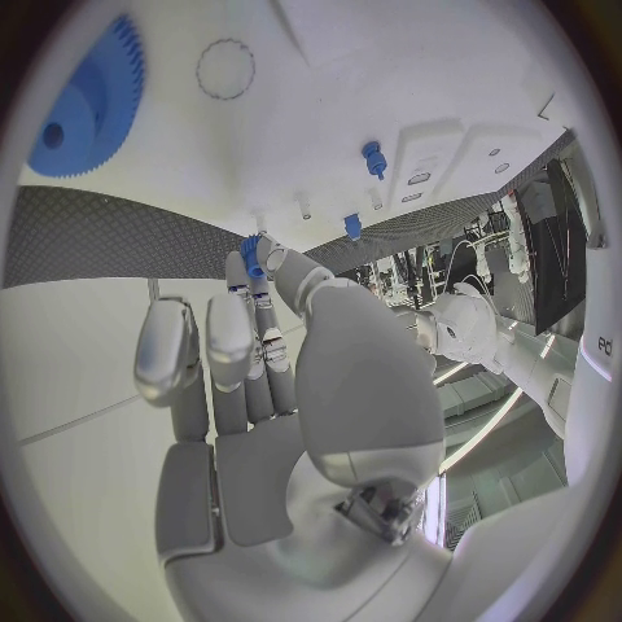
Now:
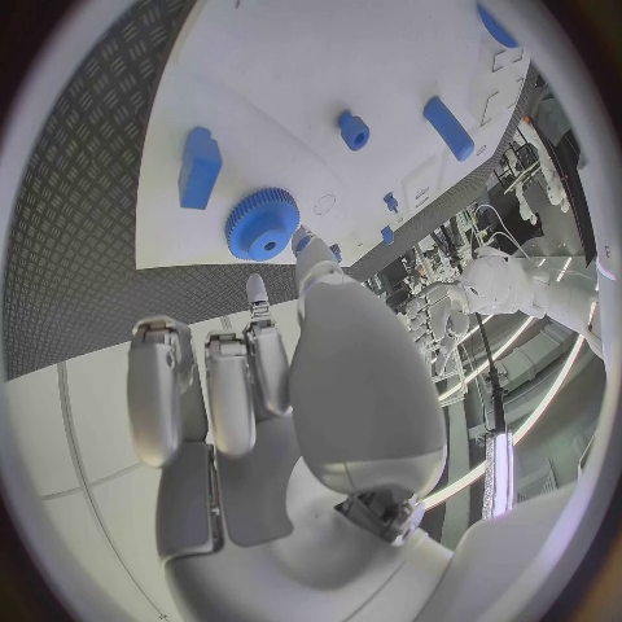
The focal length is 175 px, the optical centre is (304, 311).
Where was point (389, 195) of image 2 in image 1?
[375, 144]
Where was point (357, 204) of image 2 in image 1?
[312, 122]
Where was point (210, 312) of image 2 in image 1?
[71, 267]
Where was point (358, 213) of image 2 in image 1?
[313, 150]
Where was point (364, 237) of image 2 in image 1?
[318, 215]
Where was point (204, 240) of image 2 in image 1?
out of view
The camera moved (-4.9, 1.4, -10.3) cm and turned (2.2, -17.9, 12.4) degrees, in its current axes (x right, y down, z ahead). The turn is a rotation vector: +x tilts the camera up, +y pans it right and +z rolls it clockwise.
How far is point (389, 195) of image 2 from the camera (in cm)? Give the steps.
In image 1: (375, 144)
Lens distortion: too large to triangulate
Estimated depth ≈ 18.6 cm
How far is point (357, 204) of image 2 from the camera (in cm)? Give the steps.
In image 1: (312, 122)
Lens distortion: too large to triangulate
Estimated depth ≈ 18.0 cm
